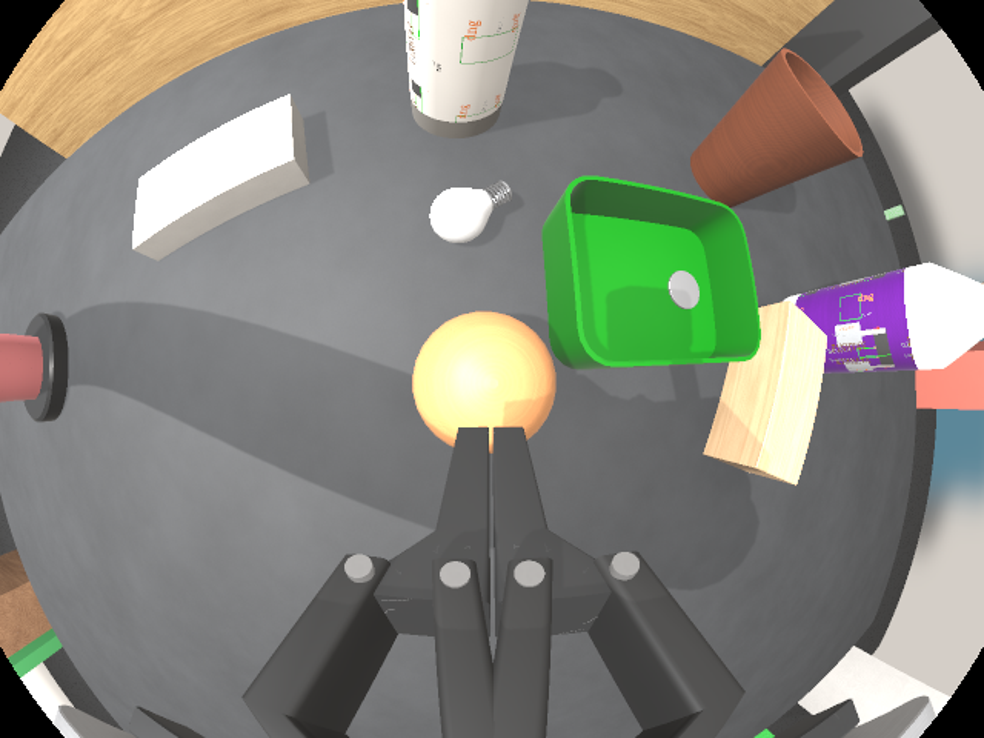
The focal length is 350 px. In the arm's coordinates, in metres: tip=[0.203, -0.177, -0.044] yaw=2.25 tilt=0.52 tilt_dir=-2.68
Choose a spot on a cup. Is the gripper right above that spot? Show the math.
Cup: pixel (775, 134)
Spot straight below the gripper: (480, 436)
Error right in the picture ≈ 0.152 m
Error up in the picture ≈ 0.146 m
Picture right, in the arm's axes = (cos(yaw), sin(yaw)) = (cos(2.25), sin(2.25)) = (-0.628, 0.778)
Picture up, in the arm's axes = (-sin(yaw), cos(yaw)) = (-0.778, -0.628)
Move = error right × picture right + error up × picture up = 0.152 × (-0.628, 0.778) + 0.146 × (-0.778, -0.628) = (-0.209, 0.027) m
Target = tip + move = (0.203, -0.177) + (-0.209, 0.027) = (-0.006, -0.150) m
Distance to move = √((-0.209)² + 0.027²) = 0.211 m
Lined up (within 0.02 m)? 0.211 ≥ 0.02, so no
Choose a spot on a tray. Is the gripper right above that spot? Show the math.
Tray: pixel (638, 272)
Spot straight below the gripper: (480, 436)
Error right in the picture ≈ 0.093 m
Error up in the picture ≈ 0.078 m
Picture right, in the arm's axes = (cos(yaw), sin(yaw)) = (cos(2.25), sin(2.25)) = (-0.628, 0.778)
Picture up, in the arm's axes = (-sin(yaw), cos(yaw)) = (-0.778, -0.628)
Move = error right × picture right + error up × picture up = 0.093 × (-0.628, 0.778) + 0.078 × (-0.778, -0.628) = (-0.119, 0.023) m
Target = tip + move = (0.203, -0.177) + (-0.119, 0.023) = (0.084, -0.154) m
Distance to move = √((-0.119)² + 0.023²) = 0.121 m
Lined up (within 0.02 m)? 0.121 ≥ 0.02, so no
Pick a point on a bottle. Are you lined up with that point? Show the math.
Bottle: pixel (867, 322)
Spot straight below the gripper: (480, 436)
Error right in the picture ≈ 0.222 m
Error up in the picture ≈ 0.049 m
Picture right, in the arm's axes = (cos(yaw), sin(yaw)) = (cos(2.25), sin(2.25)) = (-0.628, 0.778)
Picture up, in the arm's axes = (-sin(yaw), cos(yaw)) = (-0.778, -0.628)
Move = error right × picture right + error up × picture up = 0.222 × (-0.628, 0.778) + 0.049 × (-0.778, -0.628) = (-0.178, 0.142) m
Target = tip + move = (0.203, -0.177) + (-0.178, 0.142) = (0.025, -0.035) m
Distance to move = √((-0.178)² + 0.142²) = 0.228 m
Lined up (within 0.02 m)? 0.228 ≥ 0.02, so no
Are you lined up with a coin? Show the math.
Coin: pixel (683, 289)
Spot straight below the gripper: (480, 436)
Error right in the picture ≈ 0.123 m
Error up in the picture ≈ 0.070 m
Picture right, in the arm's axes = (cos(yaw), sin(yaw)) = (cos(2.25), sin(2.25)) = (-0.628, 0.778)
Picture up, in the arm's axes = (-sin(yaw), cos(yaw)) = (-0.778, -0.628)
Move = error right × picture right + error up × picture up = 0.123 × (-0.628, 0.778) + 0.070 × (-0.778, -0.628) = (-0.132, 0.052) m
Target = tip + move = (0.203, -0.177) + (-0.132, 0.052) = (0.071, -0.125) m
Distance to move = √((-0.132)² + 0.052²) = 0.142 m
Lined up (within 0.02 m)? 0.142 ≥ 0.02, so no
